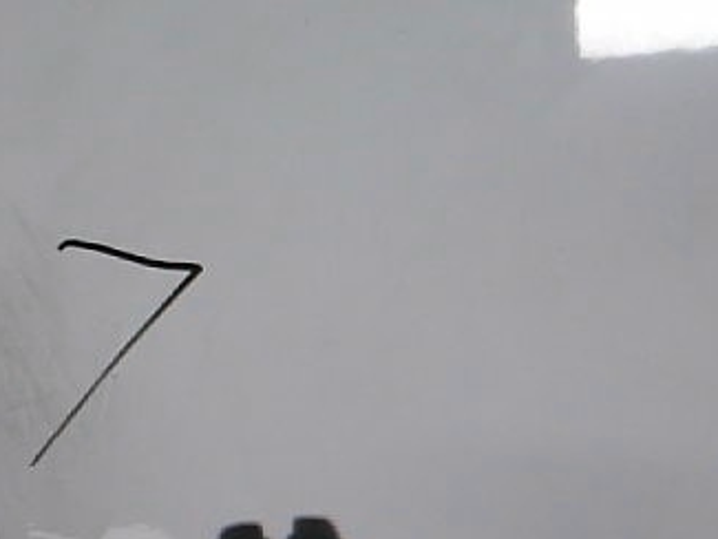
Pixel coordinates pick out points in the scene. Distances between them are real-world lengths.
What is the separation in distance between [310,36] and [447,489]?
0.549ft

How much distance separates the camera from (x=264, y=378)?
0.362 meters

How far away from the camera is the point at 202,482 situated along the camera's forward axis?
1.184 feet

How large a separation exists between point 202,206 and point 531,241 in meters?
0.120

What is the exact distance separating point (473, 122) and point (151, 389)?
14.4 cm

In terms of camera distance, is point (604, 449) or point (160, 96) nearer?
point (604, 449)

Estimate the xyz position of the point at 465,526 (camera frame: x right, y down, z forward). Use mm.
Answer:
(32, 77, 326)

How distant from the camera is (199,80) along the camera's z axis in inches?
15.86

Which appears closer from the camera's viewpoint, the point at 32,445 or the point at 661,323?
the point at 661,323

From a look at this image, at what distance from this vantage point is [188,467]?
364 mm

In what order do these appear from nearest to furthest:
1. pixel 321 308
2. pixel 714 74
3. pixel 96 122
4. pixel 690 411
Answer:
pixel 690 411 < pixel 714 74 < pixel 321 308 < pixel 96 122

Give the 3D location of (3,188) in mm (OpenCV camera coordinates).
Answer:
(-142, -32, 424)

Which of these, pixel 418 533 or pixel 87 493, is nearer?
pixel 418 533

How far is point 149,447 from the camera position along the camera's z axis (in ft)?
1.219

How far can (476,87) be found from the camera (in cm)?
36.2

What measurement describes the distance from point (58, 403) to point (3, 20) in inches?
6.55

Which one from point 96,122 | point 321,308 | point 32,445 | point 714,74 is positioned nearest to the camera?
point 714,74

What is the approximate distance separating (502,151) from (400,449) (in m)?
0.101

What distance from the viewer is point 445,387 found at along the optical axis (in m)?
0.339

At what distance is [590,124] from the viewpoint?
13.56 inches

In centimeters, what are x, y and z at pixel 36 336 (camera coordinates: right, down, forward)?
(-12.2, 2.5, 40.0)

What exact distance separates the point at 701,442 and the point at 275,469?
0.430 ft

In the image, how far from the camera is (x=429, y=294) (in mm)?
349
